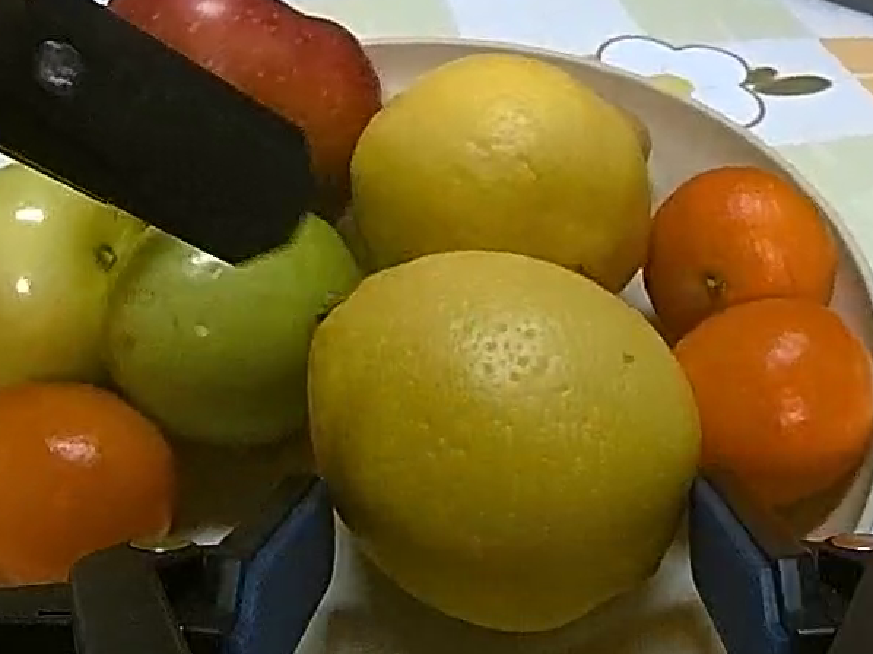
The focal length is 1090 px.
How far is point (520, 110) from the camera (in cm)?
19.6
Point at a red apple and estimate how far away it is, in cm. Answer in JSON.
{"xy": [282, 56], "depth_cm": 21.8}
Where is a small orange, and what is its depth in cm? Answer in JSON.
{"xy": [54, 470], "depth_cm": 16.6}
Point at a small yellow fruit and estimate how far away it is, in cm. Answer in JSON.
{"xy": [492, 155], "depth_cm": 19.2}
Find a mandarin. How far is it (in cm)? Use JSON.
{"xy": [736, 234], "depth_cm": 20.2}
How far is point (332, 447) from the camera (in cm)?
13.9
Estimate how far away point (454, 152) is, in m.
0.194
